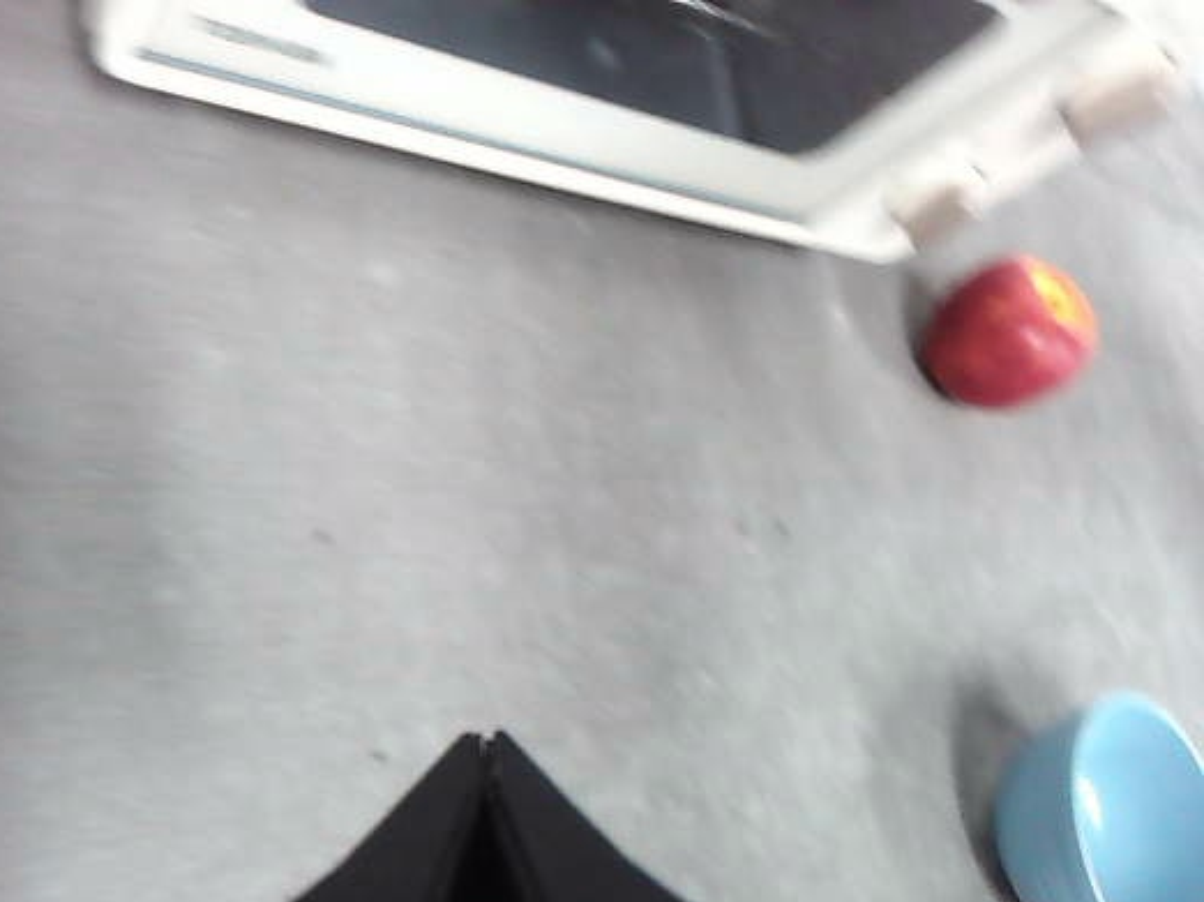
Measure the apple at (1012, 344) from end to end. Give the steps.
Real size ≈ 7.1 cm
Edge pixels: (962, 279), (1051, 393)
Size in pixels = √((1051 − 962)² + (393 − 279)²) = 145 px
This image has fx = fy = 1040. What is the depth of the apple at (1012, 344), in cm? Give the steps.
Depth = focal length × real size ÷ size in pixels = 1040 × 7.1 ÷ 145 = 50.9 cm
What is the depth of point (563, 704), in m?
0.373
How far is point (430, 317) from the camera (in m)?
0.388
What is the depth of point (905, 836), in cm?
44.6
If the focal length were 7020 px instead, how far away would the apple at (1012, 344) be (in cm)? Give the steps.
Depth = focal length × real size ÷ size in pixels = 7020 × 7.1 ÷ 145 = 343.7 cm
